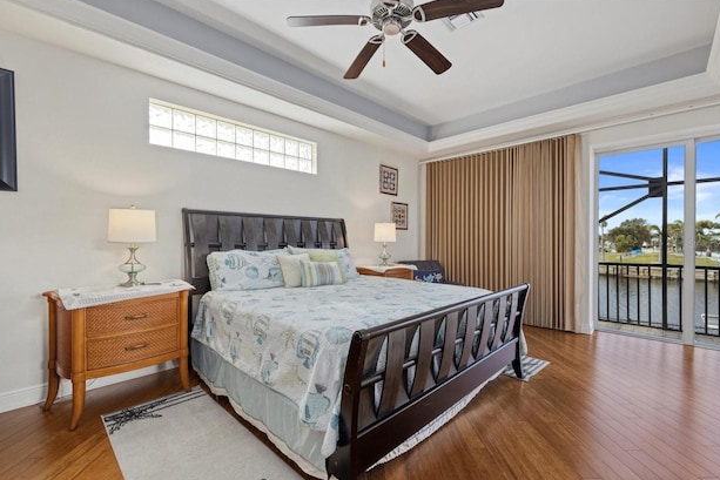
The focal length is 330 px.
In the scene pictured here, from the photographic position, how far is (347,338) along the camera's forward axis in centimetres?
151

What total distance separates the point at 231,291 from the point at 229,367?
2.10 ft

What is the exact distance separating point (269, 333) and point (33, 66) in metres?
2.46

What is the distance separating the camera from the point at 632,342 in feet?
12.1

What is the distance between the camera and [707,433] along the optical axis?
1954 mm

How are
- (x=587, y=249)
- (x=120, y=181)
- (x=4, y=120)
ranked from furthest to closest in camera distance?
(x=587, y=249) > (x=120, y=181) > (x=4, y=120)

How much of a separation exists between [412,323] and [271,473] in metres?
1.01

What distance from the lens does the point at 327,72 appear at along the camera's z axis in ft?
11.6

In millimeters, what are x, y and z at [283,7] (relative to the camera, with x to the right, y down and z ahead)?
(-588, -1782, 2565)

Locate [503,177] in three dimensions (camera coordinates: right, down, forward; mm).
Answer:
(2010, -873, 4705)

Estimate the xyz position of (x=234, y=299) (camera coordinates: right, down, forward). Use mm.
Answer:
(-904, 431, 2374)

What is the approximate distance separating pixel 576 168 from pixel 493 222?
3.89 feet

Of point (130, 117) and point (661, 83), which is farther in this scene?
point (661, 83)

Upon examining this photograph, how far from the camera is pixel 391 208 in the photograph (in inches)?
204

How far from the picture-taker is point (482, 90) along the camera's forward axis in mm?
4003

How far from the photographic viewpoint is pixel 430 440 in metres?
1.89

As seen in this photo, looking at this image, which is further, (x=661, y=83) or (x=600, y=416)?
(x=661, y=83)

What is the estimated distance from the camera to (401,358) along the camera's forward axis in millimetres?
1572

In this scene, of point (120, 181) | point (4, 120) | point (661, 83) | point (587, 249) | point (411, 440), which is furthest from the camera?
point (587, 249)

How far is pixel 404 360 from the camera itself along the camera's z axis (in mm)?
1627

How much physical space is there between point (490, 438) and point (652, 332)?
350 centimetres

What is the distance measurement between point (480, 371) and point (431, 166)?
3.97 m

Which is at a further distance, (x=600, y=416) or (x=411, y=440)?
(x=600, y=416)
